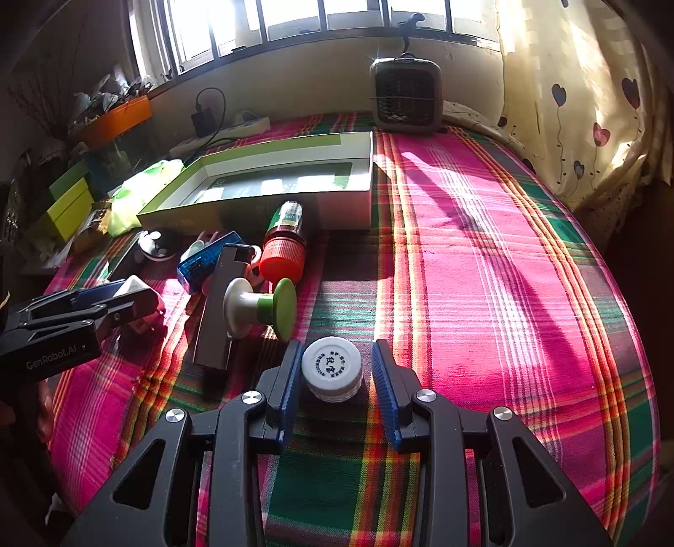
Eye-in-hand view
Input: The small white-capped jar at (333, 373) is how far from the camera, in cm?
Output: 10.6
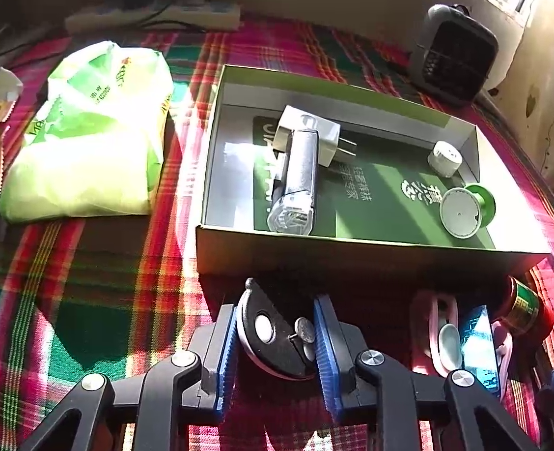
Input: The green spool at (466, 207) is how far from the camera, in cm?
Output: 17.3
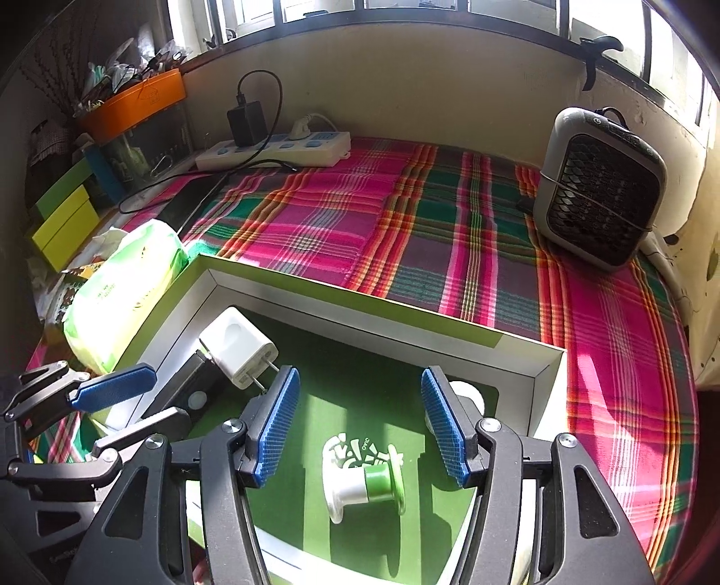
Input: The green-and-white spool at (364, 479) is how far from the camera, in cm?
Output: 9.7
